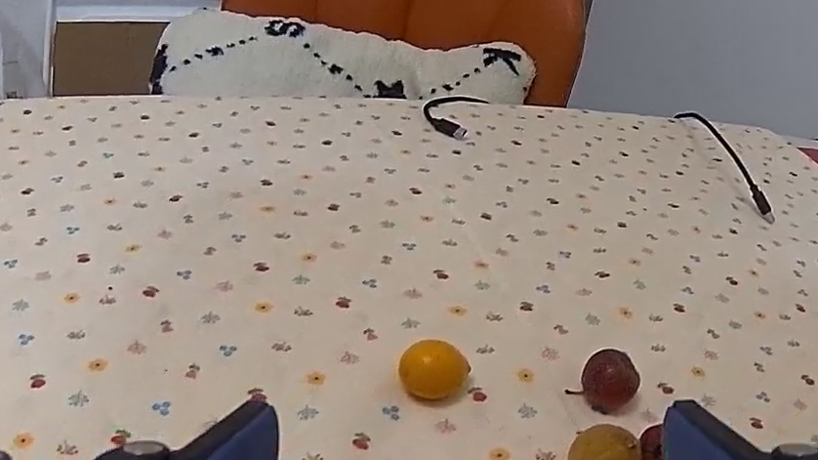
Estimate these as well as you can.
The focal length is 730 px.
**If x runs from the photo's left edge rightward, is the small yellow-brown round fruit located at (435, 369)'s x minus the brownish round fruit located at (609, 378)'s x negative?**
yes

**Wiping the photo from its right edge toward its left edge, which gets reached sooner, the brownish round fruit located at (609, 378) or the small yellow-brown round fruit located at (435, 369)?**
the brownish round fruit

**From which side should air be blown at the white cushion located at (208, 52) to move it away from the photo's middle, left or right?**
right

